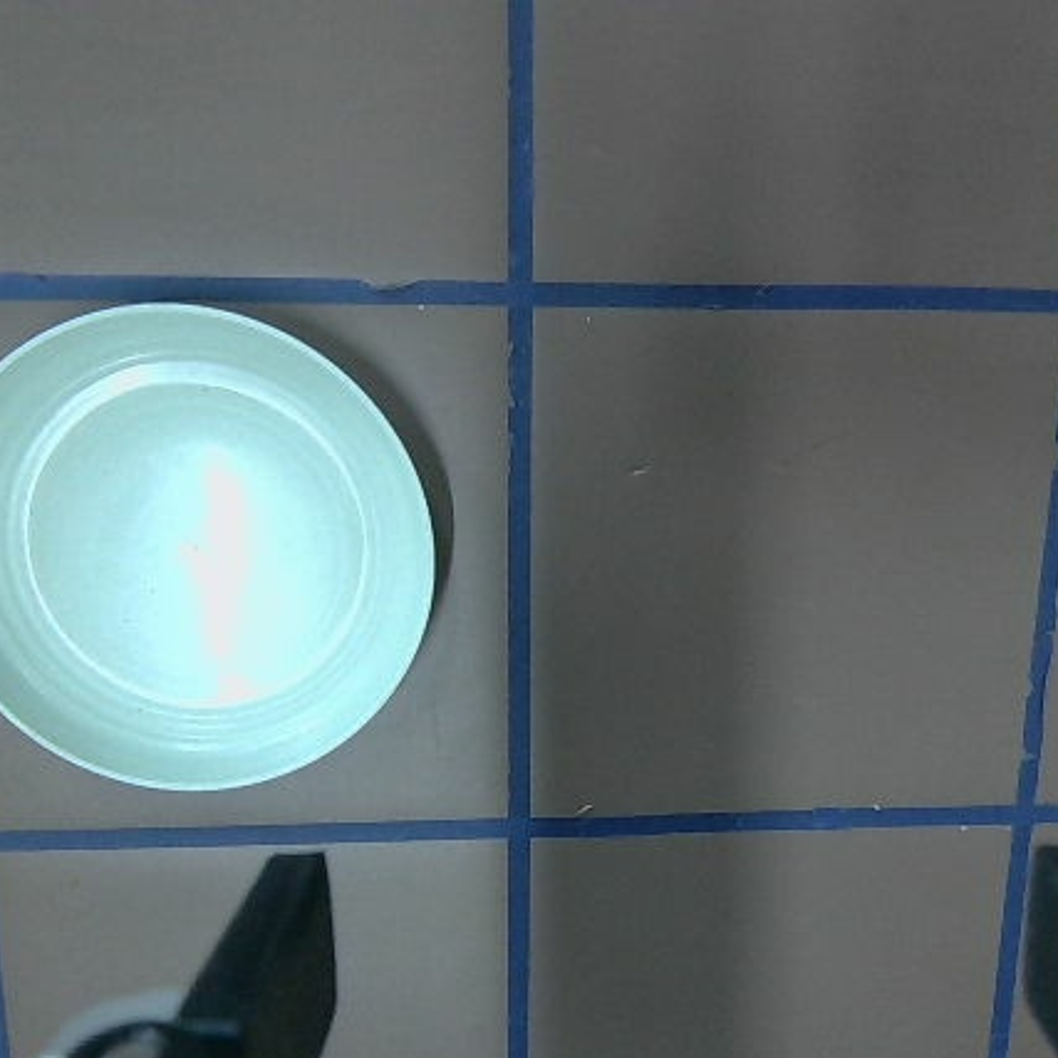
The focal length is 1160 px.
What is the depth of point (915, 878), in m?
0.551
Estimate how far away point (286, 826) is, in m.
0.516
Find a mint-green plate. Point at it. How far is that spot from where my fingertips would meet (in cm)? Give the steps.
Where the fingertips would meet: pixel (678, 873), depth ≈ 15.9 cm
Mint-green plate: pixel (182, 541), depth ≈ 47.7 cm
Forward = object depth - fingertip depth = 47.7 - 15.9 = 31.8 cm
Right of the fingertips ≈ -18.1 cm
Down from the fingertips ≈ -6.0 cm
Total distance = sqrt(forward^2 + right^2 + down^2) = sqrt(31.8^2 + (-18.1)^2 + (-6.0)^2) = 37.1 cm
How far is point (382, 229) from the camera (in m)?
0.464
